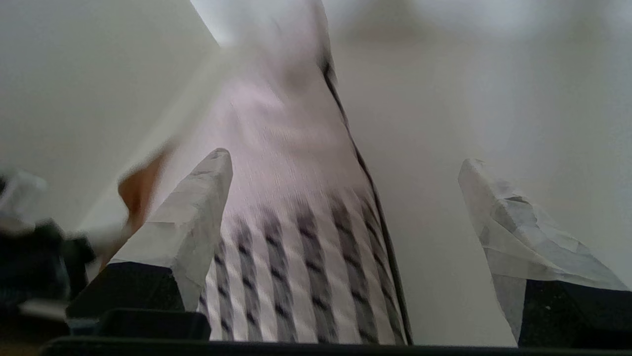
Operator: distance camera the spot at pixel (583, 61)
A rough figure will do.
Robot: 368 mm
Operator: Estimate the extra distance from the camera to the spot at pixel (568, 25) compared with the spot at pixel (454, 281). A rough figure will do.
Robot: 98 mm
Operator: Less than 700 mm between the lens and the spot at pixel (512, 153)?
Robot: yes
